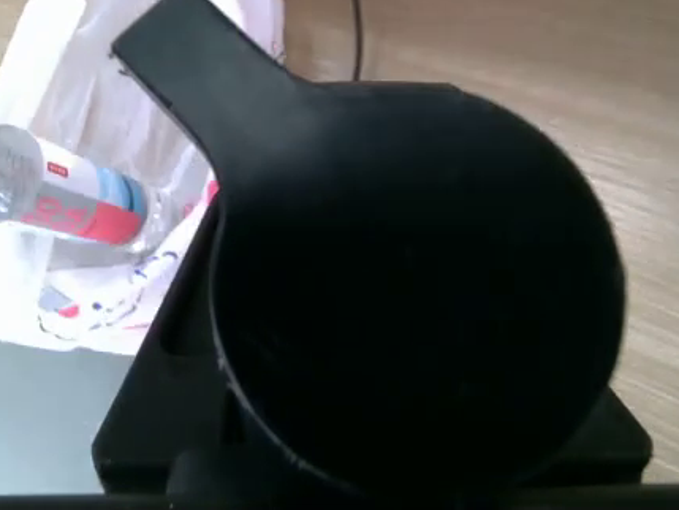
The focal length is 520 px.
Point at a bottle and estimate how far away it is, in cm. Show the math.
Pixel: (18, 179)
Endpoints: (28, 229), (47, 142)
Size in the image = √((47 − 28)² + (229 − 142)²) = 89 px
Real size ≈ 5.1 cm
Depth = focal length × real size / size in the image = 520 × 5.1 / 89 = 29.8 cm
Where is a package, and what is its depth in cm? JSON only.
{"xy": [81, 84], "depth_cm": 44.9}
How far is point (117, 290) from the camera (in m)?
0.33
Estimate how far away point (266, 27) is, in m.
0.35
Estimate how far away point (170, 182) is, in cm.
41.5
